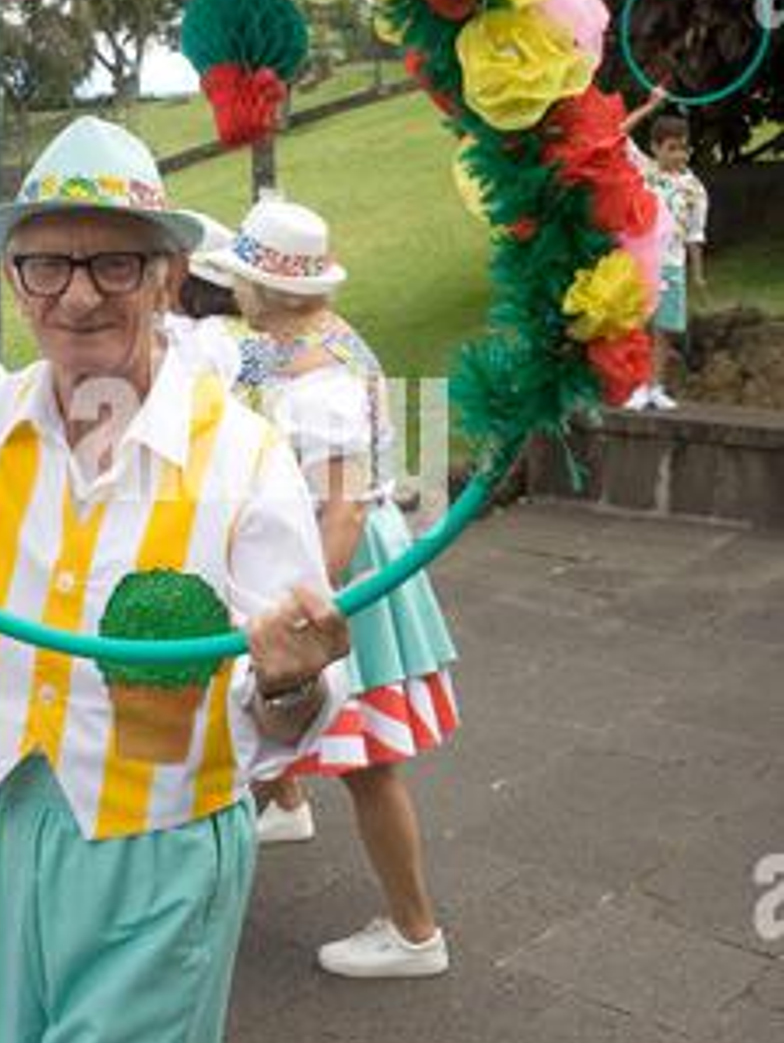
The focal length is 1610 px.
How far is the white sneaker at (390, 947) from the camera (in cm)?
377.0
